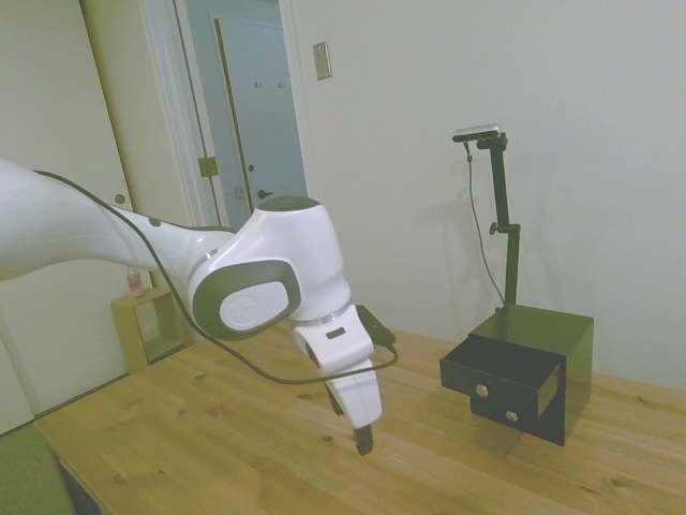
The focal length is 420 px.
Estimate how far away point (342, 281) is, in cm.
49.6
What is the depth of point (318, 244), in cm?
45.4
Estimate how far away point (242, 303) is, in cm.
42.3
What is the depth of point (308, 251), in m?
0.450
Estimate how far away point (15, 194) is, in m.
0.334
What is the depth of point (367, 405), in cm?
46.9
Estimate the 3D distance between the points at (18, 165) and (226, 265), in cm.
19.0
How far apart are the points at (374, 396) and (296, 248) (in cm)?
18.6
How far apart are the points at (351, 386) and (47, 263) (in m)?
0.318
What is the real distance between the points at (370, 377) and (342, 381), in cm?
3.2
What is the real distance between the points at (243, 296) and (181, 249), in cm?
13.8
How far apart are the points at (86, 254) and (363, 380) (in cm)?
32.4
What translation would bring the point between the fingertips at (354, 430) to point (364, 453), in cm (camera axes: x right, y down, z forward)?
1.3, 1.2, -4.5
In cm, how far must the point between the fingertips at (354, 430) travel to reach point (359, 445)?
5.7
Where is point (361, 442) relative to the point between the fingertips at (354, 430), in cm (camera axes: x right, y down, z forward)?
0.8, -0.9, -5.8
